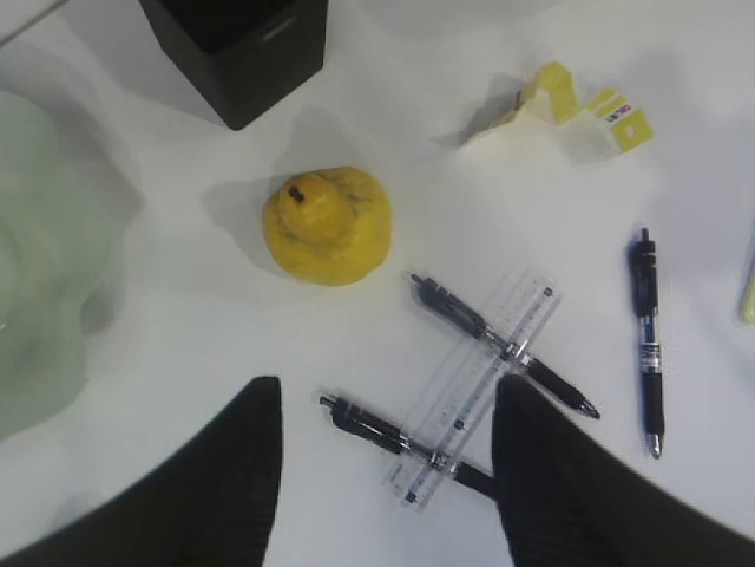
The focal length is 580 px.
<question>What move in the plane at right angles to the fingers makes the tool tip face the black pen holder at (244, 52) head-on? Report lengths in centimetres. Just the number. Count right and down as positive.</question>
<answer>(-6.7, -6.7)</answer>
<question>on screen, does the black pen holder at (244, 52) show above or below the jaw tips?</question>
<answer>above</answer>
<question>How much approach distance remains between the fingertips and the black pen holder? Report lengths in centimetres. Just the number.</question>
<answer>19.4</answer>
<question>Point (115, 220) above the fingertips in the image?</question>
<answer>yes</answer>
